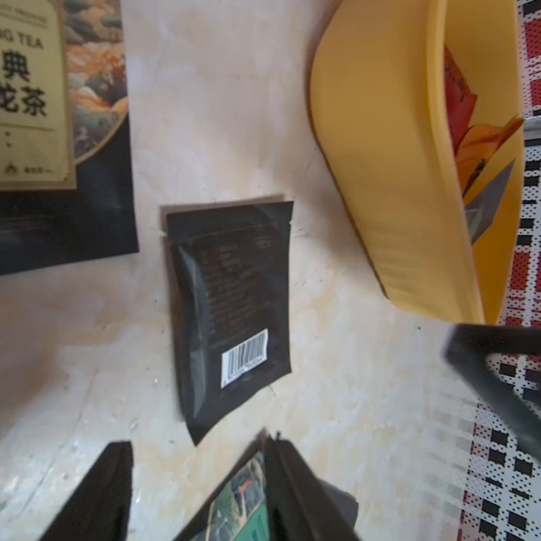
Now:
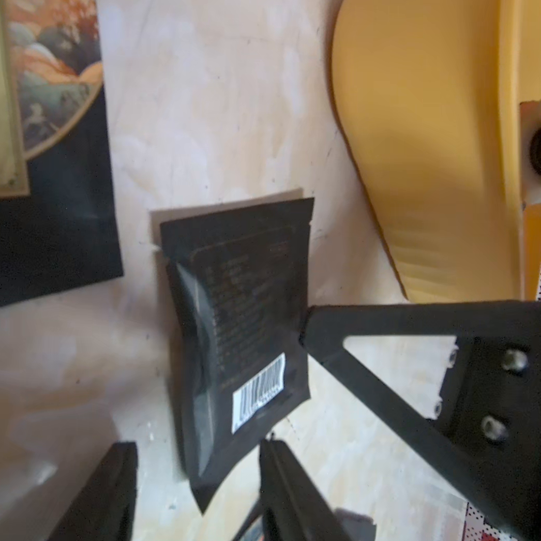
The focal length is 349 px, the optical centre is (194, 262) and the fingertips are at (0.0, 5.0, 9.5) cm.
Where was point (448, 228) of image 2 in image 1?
[409, 231]
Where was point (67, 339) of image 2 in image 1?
[98, 295]
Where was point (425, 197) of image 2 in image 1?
[388, 204]
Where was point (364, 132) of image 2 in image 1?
[338, 150]
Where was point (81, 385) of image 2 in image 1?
[106, 331]
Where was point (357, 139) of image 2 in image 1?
[333, 156]
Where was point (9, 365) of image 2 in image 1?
[57, 308]
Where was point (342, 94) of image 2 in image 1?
[318, 118]
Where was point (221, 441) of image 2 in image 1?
[212, 392]
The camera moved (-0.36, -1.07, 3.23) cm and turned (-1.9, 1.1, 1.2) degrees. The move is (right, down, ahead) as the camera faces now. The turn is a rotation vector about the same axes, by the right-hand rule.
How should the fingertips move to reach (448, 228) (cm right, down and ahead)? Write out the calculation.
In image 1: (409, 231)
Lens distortion: small
With the camera's turn undone = (409, 231) rotated by (1.9, -1.1, -1.2) degrees = (400, 215)
Disparity in x = 400 - 448 = -48 px
Pixels from centre = 400 - 194 = 206 px
Depth = (focal length × move right - pixels from centre × move ahead) / disparity = (349 × (-0.36) - 206 × 3.23) / (-48) = (-125.64 - 665.38) / (-48) = -791.02 / (-48) = 16.5 cm
Right of the camera = (x - centre x) × depth / focal length = (448 - 194) × 16.5 / 349 = 12.0 cm
Down from the camera = (y - centre y) × depth / focal length = (228 - 262) × 16.5 / 349 = -1.6 cm
From the fingertips = (right, down, depth) - fingertips = (12.0, -1.6, 16.5) - (0.0, 5.0, 9.5) = (12.0, -6.6, 7.0) cm
Would the fingertips close on that exact spot? no
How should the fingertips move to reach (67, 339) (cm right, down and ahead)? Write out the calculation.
In image 1: (98, 295)
Lens distortion: small
With the camera's turn undone = (98, 295) rotated by (1.9, -1.1, -1.2) degrees = (92, 286)
Disparity in y = 286 - 339 = -53 px
Pixels from centre = 286 - 262 = 24 px
Depth = (focal length × move down - pixels from centre × move ahead) / disparity = (349 × (-1.07) - 24 × 3.23) / (-53) = (-373.43 - 77.52) / (-53) = -450.95 / (-53) = 8.5 cm
Right of the camera = (x - centre x) × depth / focal length = (67 - 194) × 8.5 / 349 = -3.1 cm
Down from the camera = (y - centre y) × depth / focal length = (339 - 262) × 8.5 / 349 = 1.9 cm
From the fingertips = (right, down, depth) - fingertips = (-3.1, 1.9, 8.5) - (0.0, 5.0, 9.5) = (-3.1, -3.1, -1.0) cm
Would the fingertips close on that exact spot? no
